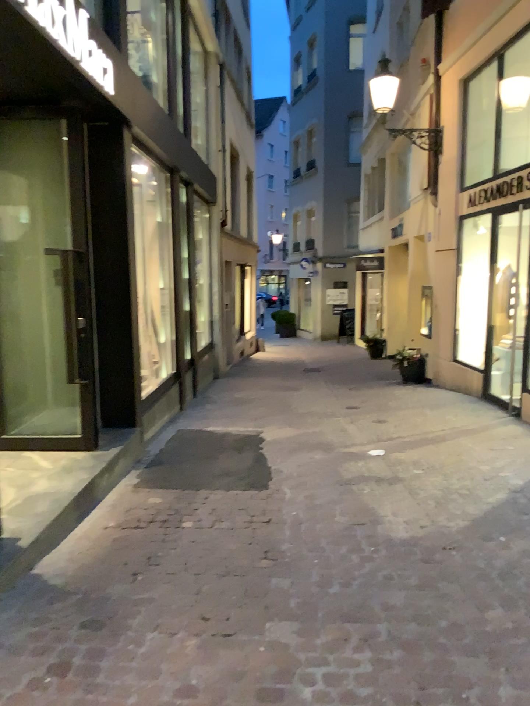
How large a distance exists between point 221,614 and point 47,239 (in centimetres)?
316

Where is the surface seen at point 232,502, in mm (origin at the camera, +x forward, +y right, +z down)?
(3934, -216, 1059)

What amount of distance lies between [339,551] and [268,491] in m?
1.09

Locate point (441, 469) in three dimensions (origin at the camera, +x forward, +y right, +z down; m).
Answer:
(4.70, 1.43, 1.00)

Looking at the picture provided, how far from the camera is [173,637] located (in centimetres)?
231

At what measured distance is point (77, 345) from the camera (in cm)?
452

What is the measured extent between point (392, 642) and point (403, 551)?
0.91 m

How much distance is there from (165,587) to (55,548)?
730 mm

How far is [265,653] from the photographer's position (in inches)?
87.1

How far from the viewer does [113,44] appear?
4.35 m

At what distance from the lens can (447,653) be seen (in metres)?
2.24

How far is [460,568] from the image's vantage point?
2.97m

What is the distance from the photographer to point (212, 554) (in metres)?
3.10

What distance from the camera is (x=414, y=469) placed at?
4.71 metres

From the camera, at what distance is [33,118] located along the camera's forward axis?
171 inches

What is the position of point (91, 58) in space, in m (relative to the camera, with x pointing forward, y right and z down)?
(3.74, -1.11, -1.85)

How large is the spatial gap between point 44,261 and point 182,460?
6.37ft

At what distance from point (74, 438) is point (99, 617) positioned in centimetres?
244
